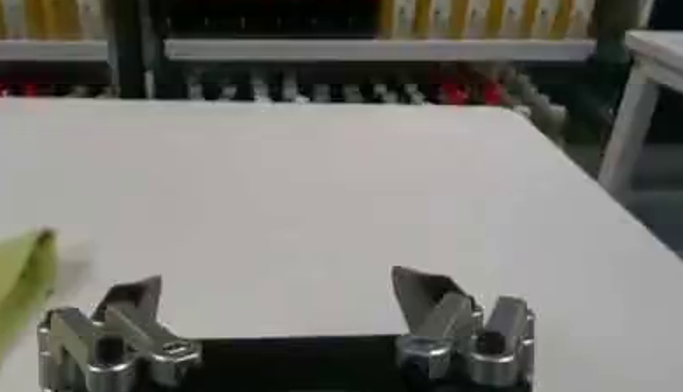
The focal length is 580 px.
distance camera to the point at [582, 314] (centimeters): 39.1
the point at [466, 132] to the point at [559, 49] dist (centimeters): 70.6
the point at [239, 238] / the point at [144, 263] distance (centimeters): 7.2
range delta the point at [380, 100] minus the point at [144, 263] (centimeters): 93.2
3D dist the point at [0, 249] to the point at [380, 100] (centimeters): 103.1
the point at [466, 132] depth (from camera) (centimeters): 64.6
